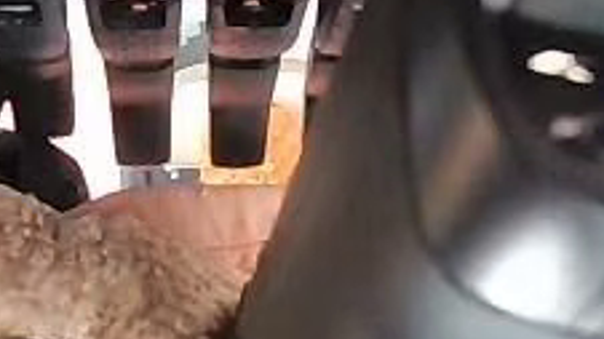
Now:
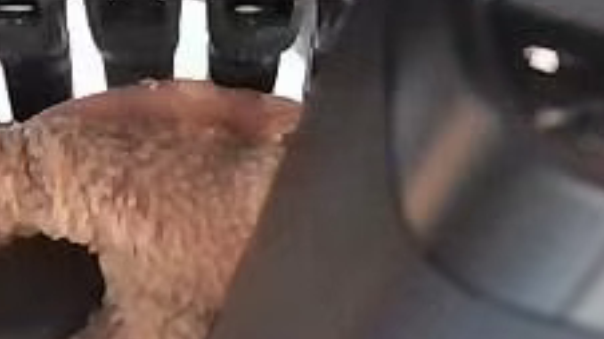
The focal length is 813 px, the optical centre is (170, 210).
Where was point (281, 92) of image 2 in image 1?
out of view
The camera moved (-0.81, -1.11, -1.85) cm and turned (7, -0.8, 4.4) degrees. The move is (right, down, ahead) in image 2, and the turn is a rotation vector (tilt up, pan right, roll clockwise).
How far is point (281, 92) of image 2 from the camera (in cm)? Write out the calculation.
In image 1: out of view, so can't triangulate
Estimated depth ≈ 15.0 cm
